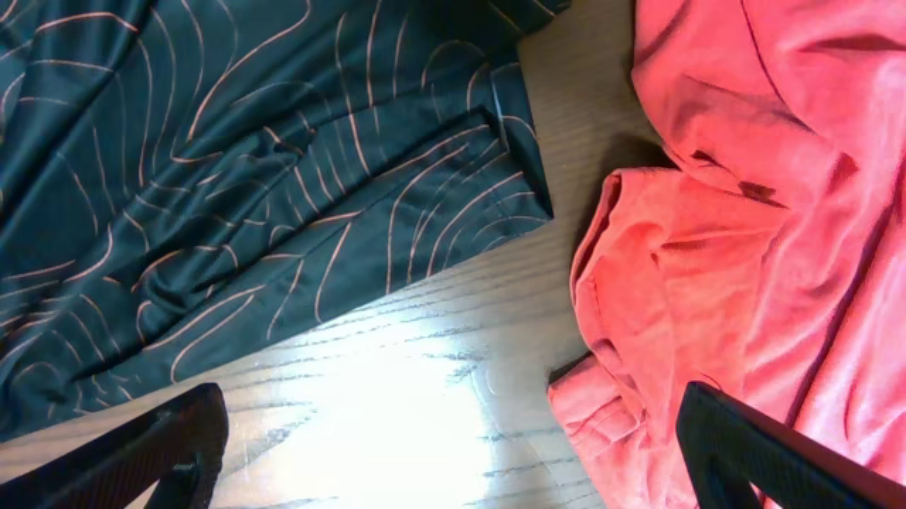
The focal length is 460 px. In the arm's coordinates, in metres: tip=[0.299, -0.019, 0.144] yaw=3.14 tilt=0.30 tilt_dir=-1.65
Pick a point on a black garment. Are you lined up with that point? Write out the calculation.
Black garment: at (269, 153)
Where the gripper would land: (443, 279)
Error right in the image ≈ -0.090 m
Error up in the image ≈ 0.067 m
Image right, in the arm's axes = (cos(yaw), sin(yaw)) = (cos(3.14), sin(3.14)) = (-1.000, 0.002)
Image up, in the arm's axes = (-sin(yaw), cos(yaw)) = (-0.002, -1.000)
Move = error right × image right + error up × image up = -0.090 × (-1.000, 0.002) + 0.067 × (-0.002, -1.000) = (0.090, -0.067) m
New position = tip + move = (0.299, -0.019) + (0.090, -0.067) = (0.389, -0.086) m
Distance to move = √(0.090² + (-0.067)²) = 0.112 m
Lined up (within 0.02 m)? 0.112 ≥ 0.02, so no
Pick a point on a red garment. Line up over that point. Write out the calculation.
Red garment: at (738, 282)
Where the gripper would land: (443, 279)
Error right in the image ≈ 0.156 m
Error up in the image ≈ 0.001 m
Image right, in the arm's axes = (cos(yaw), sin(yaw)) = (cos(3.14), sin(3.14)) = (-1.000, 0.002)
Image up, in the arm's axes = (-sin(yaw), cos(yaw)) = (-0.002, -1.000)
Move = error right × image right + error up × image up = 0.156 × (-1.000, 0.002) + 0.001 × (-0.002, -1.000) = (-0.156, -0.001) m
New position = tip + move = (0.299, -0.019) + (-0.156, -0.001) = (0.143, -0.020) m
Distance to move = √((-0.156)² + (-0.001)²) = 0.156 m
Lined up before moving (within 0.02 m)? 0.156 ≥ 0.02, so no
